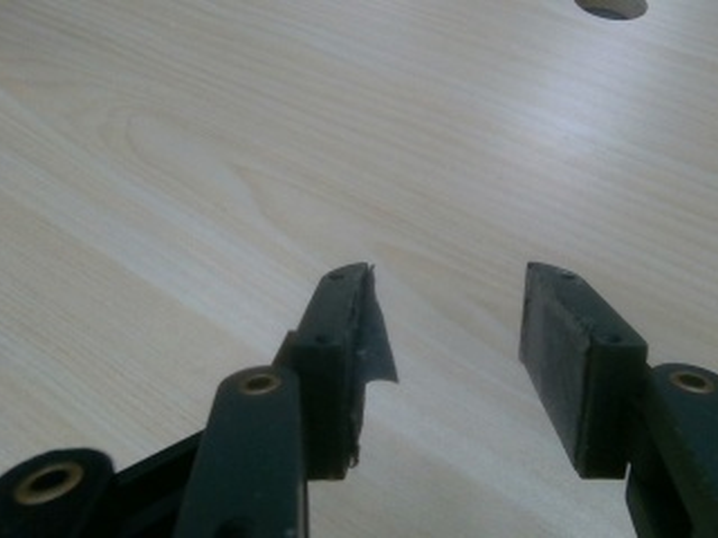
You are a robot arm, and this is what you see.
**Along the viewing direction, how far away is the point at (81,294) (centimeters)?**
approximately 21.1 cm

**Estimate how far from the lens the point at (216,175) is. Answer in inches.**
approximately 9.6 in

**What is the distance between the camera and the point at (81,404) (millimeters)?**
approximately 184 mm

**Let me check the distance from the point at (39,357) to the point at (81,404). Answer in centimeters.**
approximately 2.9 cm

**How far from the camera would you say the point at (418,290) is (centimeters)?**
approximately 20.1 cm

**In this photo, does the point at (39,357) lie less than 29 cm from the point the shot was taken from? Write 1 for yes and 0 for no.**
1

